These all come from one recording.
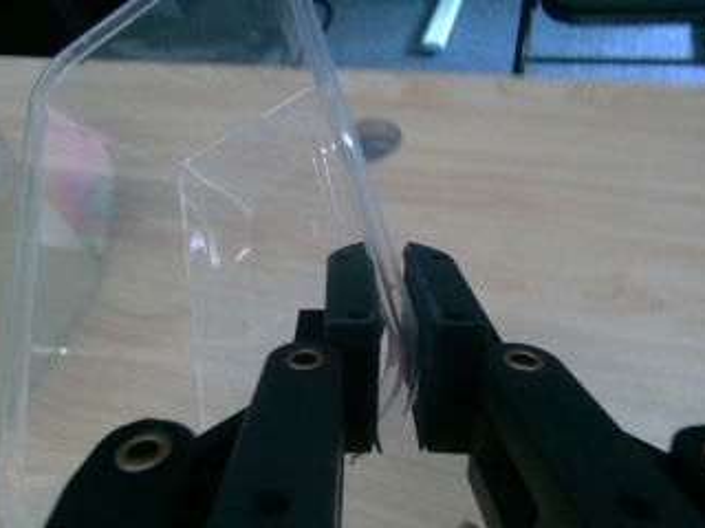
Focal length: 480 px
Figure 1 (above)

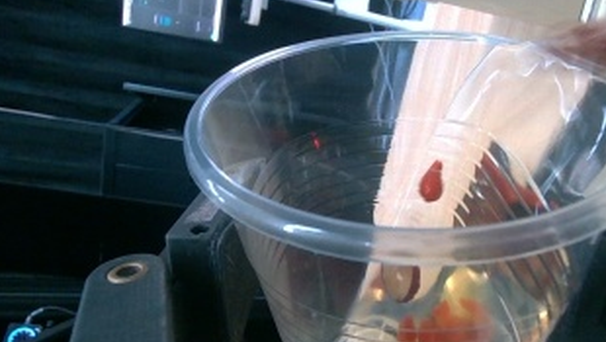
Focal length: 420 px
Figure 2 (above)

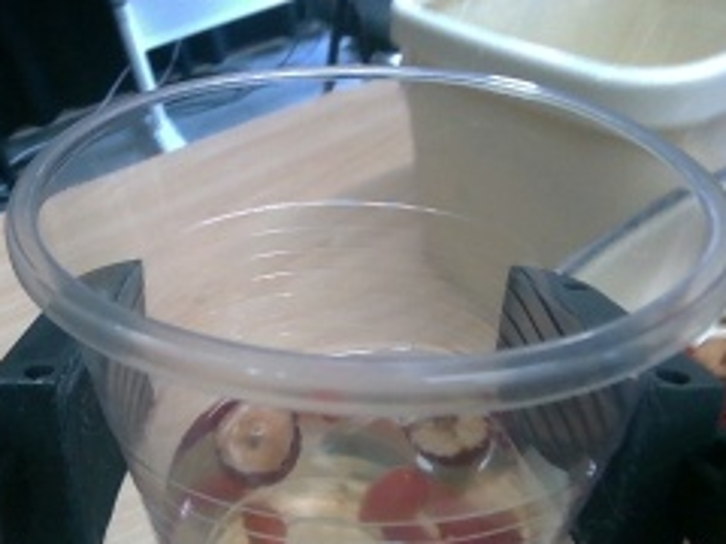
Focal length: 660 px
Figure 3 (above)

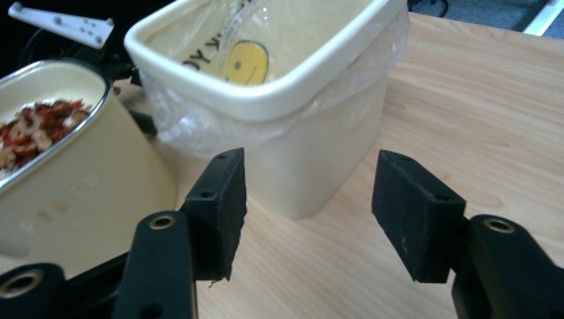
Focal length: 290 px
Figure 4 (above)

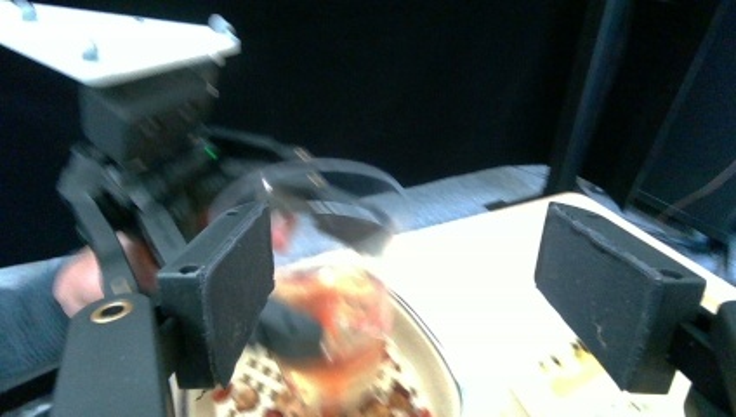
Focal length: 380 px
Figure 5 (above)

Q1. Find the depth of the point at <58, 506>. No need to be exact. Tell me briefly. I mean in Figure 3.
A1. The point at <58, 506> sits about 3 inches away.

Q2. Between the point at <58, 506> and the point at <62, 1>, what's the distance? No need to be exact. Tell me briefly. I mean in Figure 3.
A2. About 84 inches.

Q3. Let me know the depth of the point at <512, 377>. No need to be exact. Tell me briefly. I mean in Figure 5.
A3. It's roughly 13 inches from the lens.

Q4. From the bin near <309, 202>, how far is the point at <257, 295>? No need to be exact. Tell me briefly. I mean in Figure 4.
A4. Best guess: 3 inches.

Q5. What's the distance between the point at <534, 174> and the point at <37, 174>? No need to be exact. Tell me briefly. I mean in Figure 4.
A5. Looks like 14 inches.

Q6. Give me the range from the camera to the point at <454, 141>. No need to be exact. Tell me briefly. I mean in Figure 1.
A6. The depth is 13 inches.

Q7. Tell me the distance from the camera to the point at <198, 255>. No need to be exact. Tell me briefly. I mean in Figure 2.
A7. I'd estimate 3 inches.

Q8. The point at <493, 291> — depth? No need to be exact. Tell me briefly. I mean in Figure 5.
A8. About 17 inches from the camera.

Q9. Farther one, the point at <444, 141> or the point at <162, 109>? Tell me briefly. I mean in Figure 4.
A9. The point at <444, 141> is farther.

